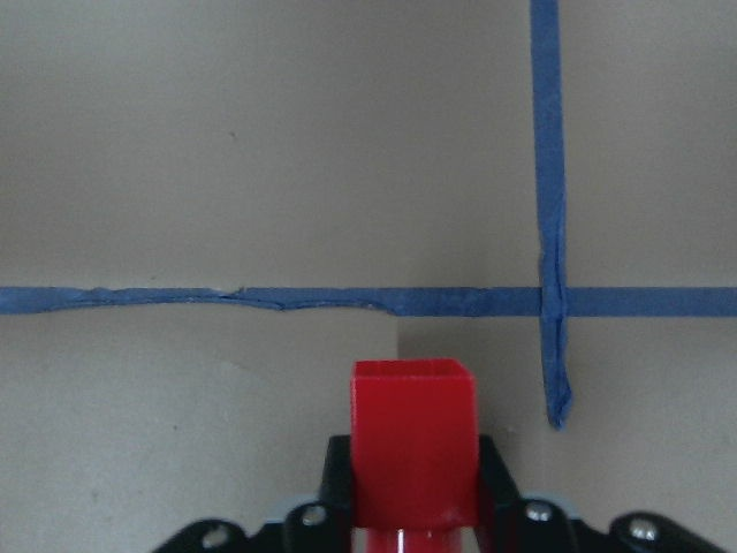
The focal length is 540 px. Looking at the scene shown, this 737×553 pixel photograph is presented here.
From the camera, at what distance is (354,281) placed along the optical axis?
0.629 feet

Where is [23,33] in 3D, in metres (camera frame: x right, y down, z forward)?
(-0.133, -0.093, 0.204)

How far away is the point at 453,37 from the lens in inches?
7.74

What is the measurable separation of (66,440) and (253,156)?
0.123 metres

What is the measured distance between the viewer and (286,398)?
0.191 metres

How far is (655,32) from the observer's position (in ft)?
0.635

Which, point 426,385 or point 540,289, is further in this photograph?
point 540,289

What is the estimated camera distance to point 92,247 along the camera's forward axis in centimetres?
19.7

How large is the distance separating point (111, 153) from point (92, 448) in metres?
0.108

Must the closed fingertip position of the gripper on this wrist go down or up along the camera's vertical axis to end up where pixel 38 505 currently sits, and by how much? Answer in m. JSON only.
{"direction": "down", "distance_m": 0.025}

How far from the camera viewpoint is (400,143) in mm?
195

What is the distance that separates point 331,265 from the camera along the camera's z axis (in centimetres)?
19.3

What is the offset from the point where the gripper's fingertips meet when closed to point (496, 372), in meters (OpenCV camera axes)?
(0.032, -0.024, 0.027)

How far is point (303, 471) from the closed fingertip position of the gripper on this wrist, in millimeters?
47

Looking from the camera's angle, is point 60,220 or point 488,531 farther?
point 60,220

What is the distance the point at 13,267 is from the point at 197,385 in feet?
0.270

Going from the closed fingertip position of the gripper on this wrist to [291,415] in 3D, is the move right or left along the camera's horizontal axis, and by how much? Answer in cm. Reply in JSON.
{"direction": "left", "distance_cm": 4.0}

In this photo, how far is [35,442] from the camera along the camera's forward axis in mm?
193

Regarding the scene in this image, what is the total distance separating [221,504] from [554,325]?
0.436 ft

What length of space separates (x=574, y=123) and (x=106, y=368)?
190 millimetres

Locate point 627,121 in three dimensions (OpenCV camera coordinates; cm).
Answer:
(9.2, -5.6, 19.2)

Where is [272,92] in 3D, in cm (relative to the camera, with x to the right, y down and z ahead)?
(-3.6, -6.8, 19.8)

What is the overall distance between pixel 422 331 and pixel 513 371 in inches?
1.36

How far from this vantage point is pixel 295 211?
195mm

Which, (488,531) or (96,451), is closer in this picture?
(488,531)
